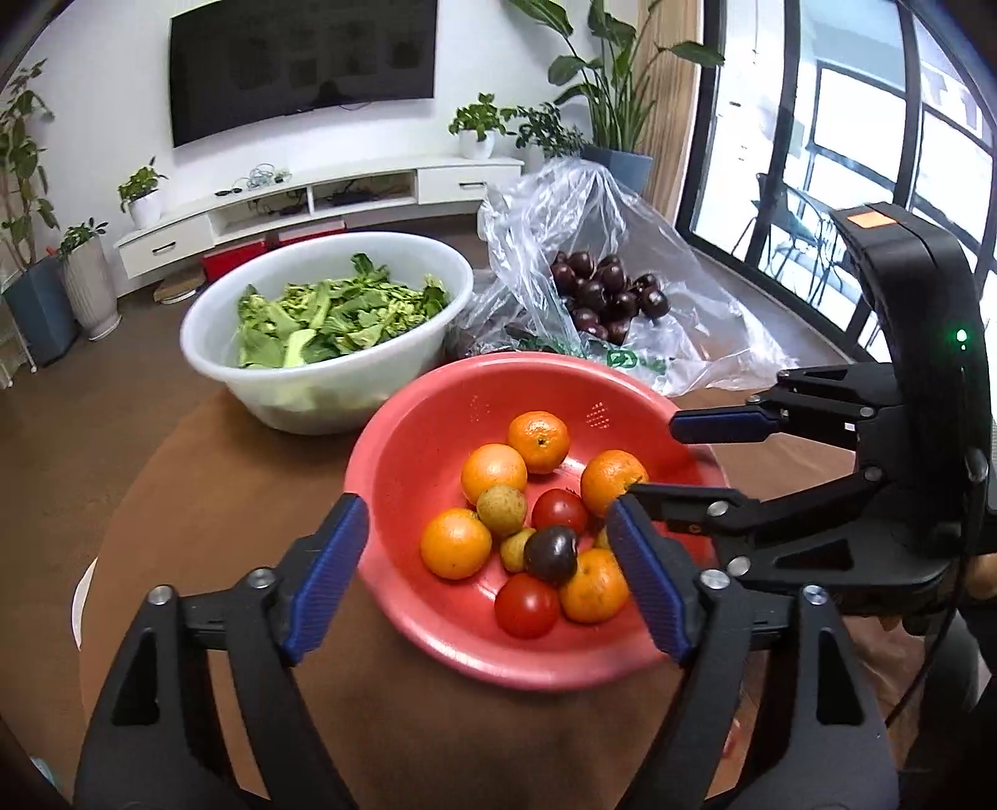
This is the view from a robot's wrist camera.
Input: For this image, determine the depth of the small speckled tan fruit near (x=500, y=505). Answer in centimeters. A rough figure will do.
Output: 18 cm
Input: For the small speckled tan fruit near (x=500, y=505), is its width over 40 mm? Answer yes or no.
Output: No
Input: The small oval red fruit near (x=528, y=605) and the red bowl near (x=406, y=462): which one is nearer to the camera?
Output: The small oval red fruit
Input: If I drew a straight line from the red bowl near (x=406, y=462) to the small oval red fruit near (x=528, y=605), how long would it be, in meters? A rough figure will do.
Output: 0.10 m
